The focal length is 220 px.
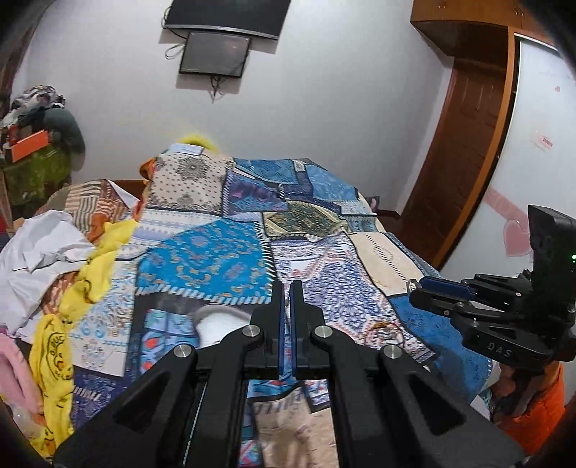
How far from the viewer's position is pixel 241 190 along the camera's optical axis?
0.689 meters

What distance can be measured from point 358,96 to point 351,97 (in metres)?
0.066

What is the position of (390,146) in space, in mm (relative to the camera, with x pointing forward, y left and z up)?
(1787, -940, 793)

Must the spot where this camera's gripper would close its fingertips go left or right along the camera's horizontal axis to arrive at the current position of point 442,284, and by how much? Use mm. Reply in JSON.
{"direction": "right", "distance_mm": 145}

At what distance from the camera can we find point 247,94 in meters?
1.223

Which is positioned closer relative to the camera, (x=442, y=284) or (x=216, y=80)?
(x=442, y=284)

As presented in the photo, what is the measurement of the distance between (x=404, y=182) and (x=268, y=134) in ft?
5.059

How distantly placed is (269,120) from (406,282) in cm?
136.4

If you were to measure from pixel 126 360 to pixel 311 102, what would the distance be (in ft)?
5.412

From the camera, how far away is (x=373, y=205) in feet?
5.651

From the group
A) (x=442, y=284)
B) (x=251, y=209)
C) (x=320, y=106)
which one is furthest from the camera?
(x=320, y=106)

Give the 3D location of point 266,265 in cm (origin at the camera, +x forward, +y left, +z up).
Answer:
(36.7, 3.7, -5.7)

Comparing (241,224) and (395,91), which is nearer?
(241,224)

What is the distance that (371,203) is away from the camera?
1.731m

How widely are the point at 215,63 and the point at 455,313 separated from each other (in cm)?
146.7

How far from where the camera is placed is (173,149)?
649 mm

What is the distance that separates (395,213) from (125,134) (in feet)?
8.717

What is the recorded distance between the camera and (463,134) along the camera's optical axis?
140.1cm

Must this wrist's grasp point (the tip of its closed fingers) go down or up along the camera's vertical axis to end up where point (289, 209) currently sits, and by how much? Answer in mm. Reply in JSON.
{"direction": "up", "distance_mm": 96}

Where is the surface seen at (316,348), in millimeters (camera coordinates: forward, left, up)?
(74, -11, -43)

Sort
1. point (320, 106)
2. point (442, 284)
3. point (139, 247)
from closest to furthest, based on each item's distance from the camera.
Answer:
1. point (442, 284)
2. point (139, 247)
3. point (320, 106)

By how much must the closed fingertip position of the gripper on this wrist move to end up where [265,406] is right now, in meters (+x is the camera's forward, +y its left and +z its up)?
(0.047, 0.024, -0.148)

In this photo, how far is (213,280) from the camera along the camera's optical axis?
323mm

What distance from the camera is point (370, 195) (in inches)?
82.17

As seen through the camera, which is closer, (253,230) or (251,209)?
(253,230)

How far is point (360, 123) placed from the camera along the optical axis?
157.8 centimetres

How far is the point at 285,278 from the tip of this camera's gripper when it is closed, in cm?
23.9
